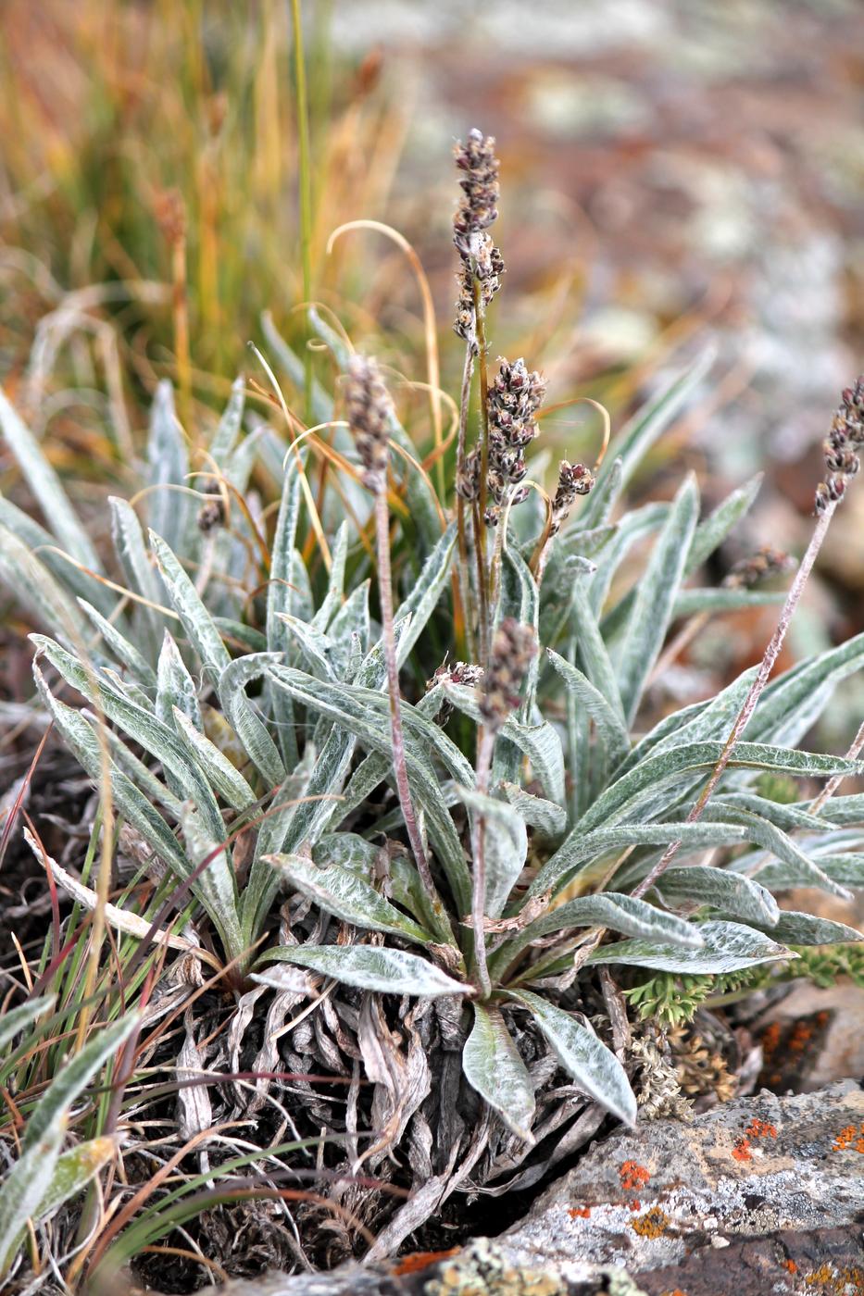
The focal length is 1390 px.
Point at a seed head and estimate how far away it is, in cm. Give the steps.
Position in the image: (476, 226)
Endpoints: (471, 342), (479, 132)
Size in pixels = √((479 - 471)² + (342 - 132)²) = 210 px
Physical size ≈ 3.0 cm
Depth = focal length · physical size / size in pixels = 1390 · 3.0 / 210 = 19.9 cm
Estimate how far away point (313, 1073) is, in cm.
23.8
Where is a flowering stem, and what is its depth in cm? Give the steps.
Position in the image: (394, 692)
Endpoints: (382, 482), (433, 903)
Size in pixels = √((433 - 382)² + (903 - 482)²) = 424 px
Physical size ≈ 6.2 cm
Depth = focal length · physical size / size in pixels = 1390 · 6.2 / 424 = 20.3 cm
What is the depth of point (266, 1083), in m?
0.229
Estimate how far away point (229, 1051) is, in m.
0.231
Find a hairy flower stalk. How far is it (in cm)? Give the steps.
Position in the image: (376, 460)
Endpoints: (356, 355), (431, 900)
Size in pixels = √((431 - 356)² + (900 - 355)²) = 550 px
Physical size ≈ 7.3 cm
Depth = focal length · physical size / size in pixels = 1390 · 7.3 / 550 = 18.4 cm
